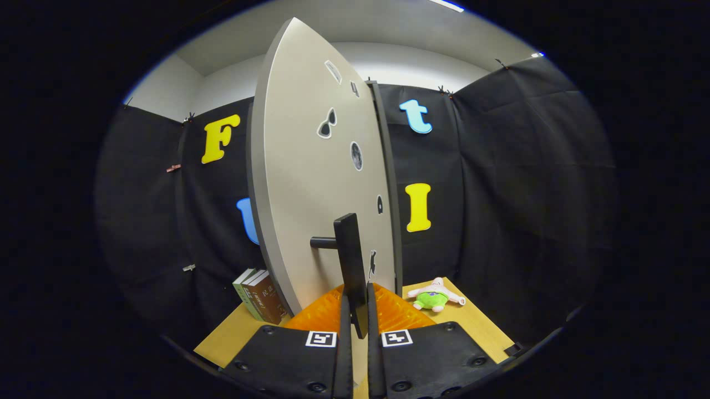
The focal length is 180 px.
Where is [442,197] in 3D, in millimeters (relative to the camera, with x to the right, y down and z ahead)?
(494, -63, 997)

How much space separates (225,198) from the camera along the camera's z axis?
786mm

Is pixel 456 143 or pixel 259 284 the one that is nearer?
pixel 259 284

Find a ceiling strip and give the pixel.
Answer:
(446,5)

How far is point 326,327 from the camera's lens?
8.0cm

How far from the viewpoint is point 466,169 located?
0.958m

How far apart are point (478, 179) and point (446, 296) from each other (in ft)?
2.477

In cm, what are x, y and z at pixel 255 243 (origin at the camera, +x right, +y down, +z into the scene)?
(-54.5, 22.3, 83.3)

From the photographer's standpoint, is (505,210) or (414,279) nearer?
(505,210)

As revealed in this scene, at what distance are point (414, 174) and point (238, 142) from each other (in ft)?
3.211

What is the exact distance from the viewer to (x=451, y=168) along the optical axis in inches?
38.13

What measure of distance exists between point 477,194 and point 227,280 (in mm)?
1635

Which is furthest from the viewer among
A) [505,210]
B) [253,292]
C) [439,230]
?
[439,230]

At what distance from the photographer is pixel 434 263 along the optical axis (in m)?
1.076

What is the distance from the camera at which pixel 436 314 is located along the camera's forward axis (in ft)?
1.962

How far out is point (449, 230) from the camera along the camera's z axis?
1039mm

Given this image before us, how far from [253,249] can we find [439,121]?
135.2 cm

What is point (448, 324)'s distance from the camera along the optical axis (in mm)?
64
